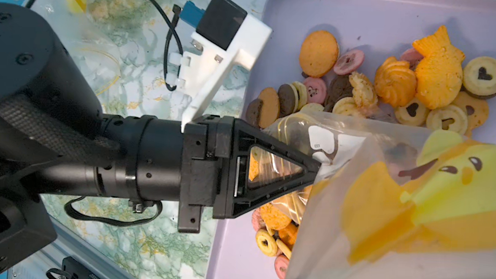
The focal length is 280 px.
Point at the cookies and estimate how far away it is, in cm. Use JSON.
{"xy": [406, 82], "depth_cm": 23.4}
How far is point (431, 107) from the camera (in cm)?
23.2
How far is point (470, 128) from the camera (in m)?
0.23
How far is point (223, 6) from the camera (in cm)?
19.4
